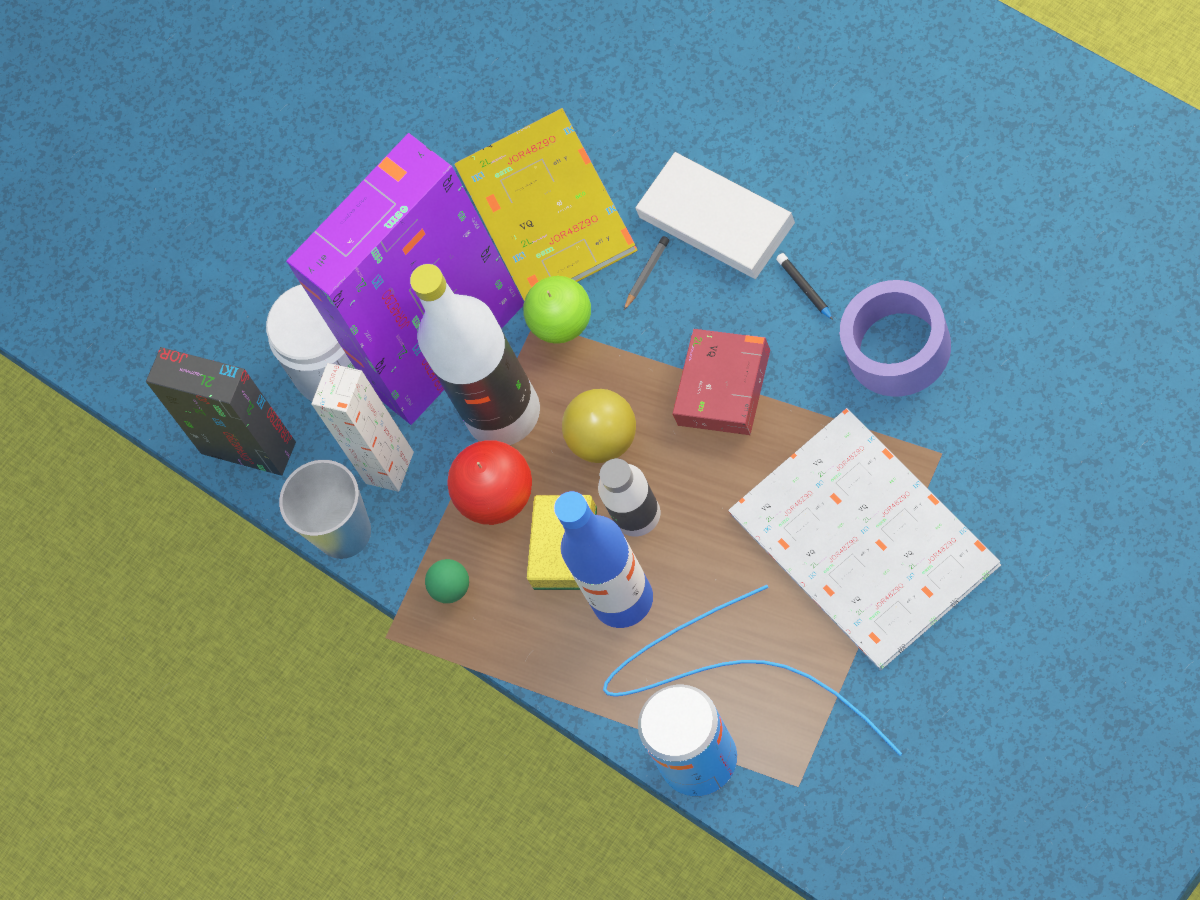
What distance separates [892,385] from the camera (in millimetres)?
3684

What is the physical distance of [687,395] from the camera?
12.206 feet

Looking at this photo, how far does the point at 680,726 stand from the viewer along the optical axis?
11.480 ft

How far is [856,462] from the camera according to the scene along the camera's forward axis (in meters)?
3.68

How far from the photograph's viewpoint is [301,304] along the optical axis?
3.76 meters

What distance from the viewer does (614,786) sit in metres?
4.28

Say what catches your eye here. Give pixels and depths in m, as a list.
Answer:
- ball (447, 581): 3.683 m

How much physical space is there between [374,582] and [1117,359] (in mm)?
749

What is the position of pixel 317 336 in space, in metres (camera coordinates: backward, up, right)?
(-3.742, 0.110, -0.275)

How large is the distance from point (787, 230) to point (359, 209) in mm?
469

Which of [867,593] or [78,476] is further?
[78,476]

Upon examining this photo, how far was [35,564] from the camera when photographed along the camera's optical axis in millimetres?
4550

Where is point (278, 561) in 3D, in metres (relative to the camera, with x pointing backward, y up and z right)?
(-4.484, -0.130, -0.375)

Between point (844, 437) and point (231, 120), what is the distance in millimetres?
762

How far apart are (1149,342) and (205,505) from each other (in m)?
1.32

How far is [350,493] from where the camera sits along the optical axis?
3.75m

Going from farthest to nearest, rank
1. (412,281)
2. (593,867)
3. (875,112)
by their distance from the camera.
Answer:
(593,867), (875,112), (412,281)

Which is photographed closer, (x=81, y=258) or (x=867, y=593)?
(x=867, y=593)
